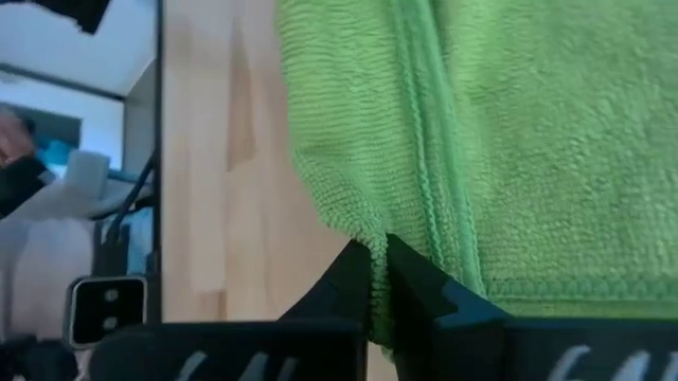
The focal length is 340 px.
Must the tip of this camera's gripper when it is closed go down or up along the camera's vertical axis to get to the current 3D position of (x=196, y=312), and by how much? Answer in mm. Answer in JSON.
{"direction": "down", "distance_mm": 59}

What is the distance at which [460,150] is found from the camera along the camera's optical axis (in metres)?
0.11

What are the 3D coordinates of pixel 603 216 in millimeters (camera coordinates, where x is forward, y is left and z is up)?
(87, -67, -6)

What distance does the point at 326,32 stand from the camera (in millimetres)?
130

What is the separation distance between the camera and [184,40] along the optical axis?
0.28 meters

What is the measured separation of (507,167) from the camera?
0.339 ft

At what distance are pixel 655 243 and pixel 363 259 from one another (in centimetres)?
6.9

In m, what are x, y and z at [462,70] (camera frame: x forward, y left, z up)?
(0.115, -0.040, 0.041)

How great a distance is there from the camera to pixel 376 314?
88 millimetres

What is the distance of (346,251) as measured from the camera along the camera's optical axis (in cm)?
9.2

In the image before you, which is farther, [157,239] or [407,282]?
[157,239]

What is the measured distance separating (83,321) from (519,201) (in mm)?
270

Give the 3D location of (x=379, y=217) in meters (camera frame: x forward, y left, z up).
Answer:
(0.113, -0.012, -0.008)

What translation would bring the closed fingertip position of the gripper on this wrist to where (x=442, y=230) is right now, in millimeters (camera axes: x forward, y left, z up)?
(1, -22, 6)

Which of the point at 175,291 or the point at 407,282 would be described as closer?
the point at 407,282

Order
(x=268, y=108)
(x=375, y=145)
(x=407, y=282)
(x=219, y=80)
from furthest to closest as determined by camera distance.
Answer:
1. (x=219, y=80)
2. (x=268, y=108)
3. (x=375, y=145)
4. (x=407, y=282)

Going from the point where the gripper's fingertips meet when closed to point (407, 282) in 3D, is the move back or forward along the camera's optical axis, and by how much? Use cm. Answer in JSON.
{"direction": "back", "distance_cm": 3.7}

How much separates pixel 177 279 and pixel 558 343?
0.26 m

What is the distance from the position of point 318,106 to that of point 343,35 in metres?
0.03

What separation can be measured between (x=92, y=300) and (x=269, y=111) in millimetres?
182

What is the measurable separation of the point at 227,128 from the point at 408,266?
0.568 ft

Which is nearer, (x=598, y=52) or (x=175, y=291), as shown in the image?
(x=598, y=52)

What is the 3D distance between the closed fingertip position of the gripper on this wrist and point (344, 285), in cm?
3.9

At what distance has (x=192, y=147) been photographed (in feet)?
0.82

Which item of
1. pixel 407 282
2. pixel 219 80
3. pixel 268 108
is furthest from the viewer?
pixel 219 80

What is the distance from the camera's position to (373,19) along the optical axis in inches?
5.11

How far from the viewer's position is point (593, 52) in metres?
0.09
